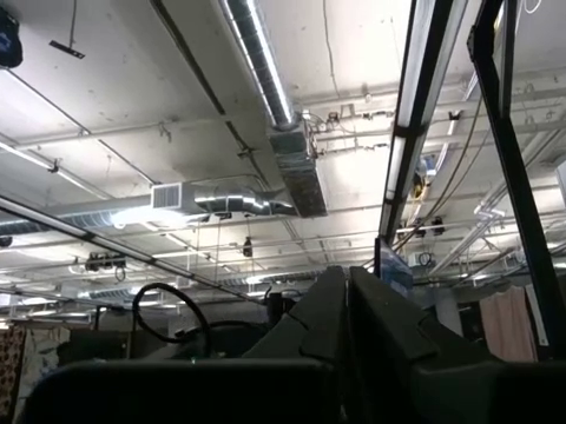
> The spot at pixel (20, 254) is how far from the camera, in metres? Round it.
5.02 m
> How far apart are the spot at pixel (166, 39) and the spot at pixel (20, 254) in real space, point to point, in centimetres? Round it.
413 cm
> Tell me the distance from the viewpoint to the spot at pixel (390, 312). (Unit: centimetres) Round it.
7 cm
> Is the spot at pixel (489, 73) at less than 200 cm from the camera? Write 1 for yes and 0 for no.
1
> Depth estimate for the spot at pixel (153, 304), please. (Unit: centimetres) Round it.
511 cm
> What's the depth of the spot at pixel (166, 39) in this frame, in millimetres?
2232 mm
